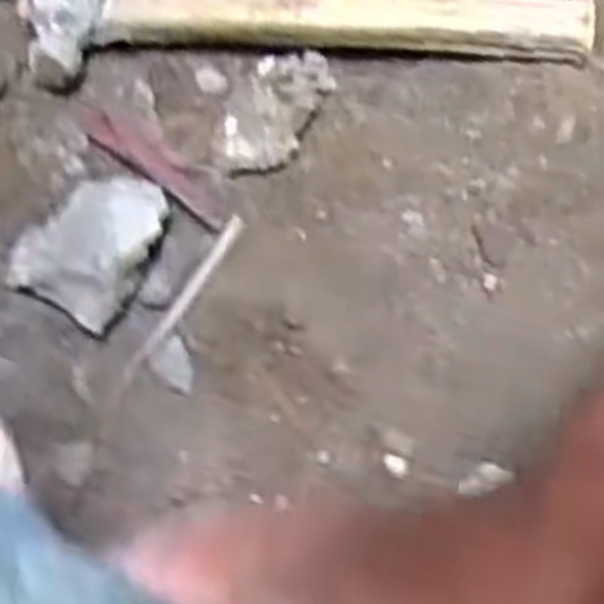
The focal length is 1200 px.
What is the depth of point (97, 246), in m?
0.609
